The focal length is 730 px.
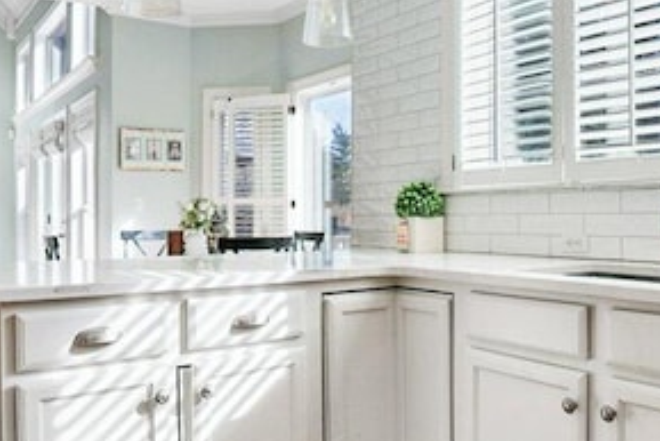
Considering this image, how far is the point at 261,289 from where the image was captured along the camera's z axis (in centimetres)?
208

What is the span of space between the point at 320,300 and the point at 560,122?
40.6 inches

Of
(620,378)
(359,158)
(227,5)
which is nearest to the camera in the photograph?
(620,378)

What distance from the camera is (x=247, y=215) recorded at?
6776 mm

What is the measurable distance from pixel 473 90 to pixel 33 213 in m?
8.24

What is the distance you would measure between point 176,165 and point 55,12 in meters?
3.08

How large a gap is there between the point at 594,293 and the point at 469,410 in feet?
1.99

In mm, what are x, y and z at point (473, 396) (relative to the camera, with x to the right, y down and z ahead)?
(410, 494, 2017)

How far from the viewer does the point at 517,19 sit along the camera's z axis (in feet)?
8.67

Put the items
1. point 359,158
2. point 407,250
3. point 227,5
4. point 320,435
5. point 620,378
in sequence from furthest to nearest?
point 227,5, point 359,158, point 407,250, point 320,435, point 620,378

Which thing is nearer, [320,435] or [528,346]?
[528,346]

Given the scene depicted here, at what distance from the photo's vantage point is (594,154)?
2.31 metres

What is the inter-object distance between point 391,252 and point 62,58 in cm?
670

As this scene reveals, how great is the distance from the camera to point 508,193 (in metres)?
2.71

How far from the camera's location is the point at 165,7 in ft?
7.01

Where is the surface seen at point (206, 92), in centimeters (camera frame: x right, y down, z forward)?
(-109, -117, 693)

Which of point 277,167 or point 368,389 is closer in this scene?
point 368,389

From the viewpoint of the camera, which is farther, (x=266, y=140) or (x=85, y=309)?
(x=266, y=140)

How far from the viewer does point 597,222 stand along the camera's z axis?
2321 millimetres

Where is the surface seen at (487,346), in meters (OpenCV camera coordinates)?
(0.44, 0.35, 1.97)

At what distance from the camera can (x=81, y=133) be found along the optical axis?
772cm

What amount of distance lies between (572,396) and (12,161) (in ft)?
33.5

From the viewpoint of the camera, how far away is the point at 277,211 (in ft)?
21.6
